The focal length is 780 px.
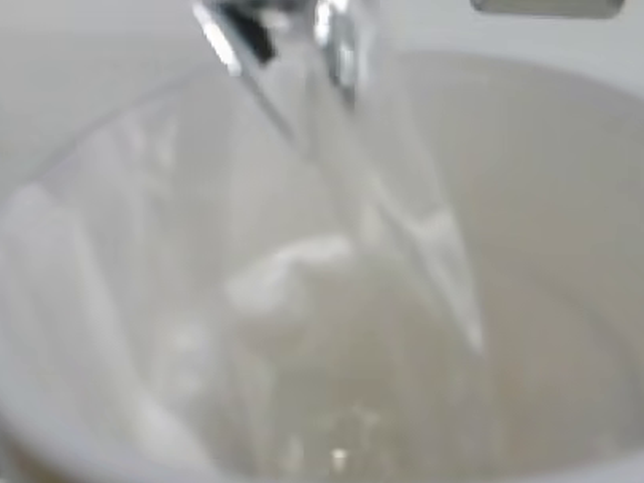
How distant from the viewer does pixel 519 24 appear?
39.6 centimetres

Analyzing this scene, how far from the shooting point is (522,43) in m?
0.379

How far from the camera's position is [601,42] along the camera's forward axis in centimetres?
37.1

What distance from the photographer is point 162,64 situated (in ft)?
1.303

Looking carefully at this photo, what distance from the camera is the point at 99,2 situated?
1.555 ft

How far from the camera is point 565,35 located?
0.381 metres

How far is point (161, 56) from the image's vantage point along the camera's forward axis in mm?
406

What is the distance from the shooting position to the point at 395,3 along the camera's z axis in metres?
0.432
